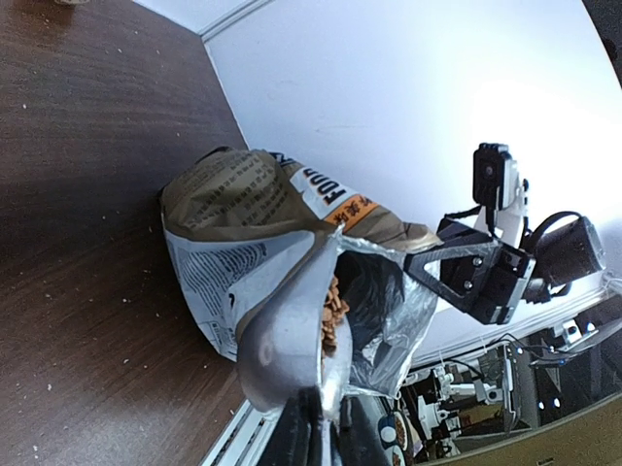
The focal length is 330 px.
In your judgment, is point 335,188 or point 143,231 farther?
point 143,231

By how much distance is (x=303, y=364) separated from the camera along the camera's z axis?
99 millimetres

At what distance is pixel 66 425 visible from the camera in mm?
175

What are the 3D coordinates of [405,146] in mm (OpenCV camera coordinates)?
(193, -217, 696)

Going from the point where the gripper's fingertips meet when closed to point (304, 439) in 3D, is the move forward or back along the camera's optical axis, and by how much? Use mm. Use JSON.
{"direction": "back", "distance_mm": 24}

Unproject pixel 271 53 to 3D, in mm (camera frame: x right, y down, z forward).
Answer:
(-118, -466, 710)

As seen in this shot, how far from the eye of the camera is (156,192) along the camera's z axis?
38.4 centimetres

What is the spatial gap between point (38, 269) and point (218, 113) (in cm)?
51.6

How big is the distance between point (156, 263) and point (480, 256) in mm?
334

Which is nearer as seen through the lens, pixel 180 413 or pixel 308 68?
pixel 180 413

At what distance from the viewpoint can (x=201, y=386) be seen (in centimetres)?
33.5

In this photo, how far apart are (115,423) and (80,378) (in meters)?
0.051

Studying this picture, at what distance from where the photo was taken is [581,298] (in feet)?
2.129

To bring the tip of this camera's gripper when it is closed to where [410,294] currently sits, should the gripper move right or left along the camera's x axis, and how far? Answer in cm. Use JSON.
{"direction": "right", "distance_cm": 7.0}

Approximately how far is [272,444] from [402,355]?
0.676 ft

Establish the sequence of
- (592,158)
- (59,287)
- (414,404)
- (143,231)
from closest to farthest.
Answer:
(59,287), (143,231), (592,158), (414,404)

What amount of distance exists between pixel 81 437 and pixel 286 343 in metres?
0.231

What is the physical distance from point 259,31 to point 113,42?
438mm

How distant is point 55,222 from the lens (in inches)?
9.21

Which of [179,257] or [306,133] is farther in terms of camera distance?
[306,133]

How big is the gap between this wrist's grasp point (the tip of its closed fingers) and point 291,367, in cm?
1.8

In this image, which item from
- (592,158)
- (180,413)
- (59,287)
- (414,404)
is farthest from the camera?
(414,404)

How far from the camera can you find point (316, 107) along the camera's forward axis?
2.359ft

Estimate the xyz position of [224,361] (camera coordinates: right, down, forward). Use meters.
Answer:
(-0.121, 0.152, 0.388)

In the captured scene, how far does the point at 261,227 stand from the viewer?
260 mm

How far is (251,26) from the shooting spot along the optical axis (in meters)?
0.702

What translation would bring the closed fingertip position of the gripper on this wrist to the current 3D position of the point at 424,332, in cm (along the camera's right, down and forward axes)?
(8.5, 2.1, 16.0)
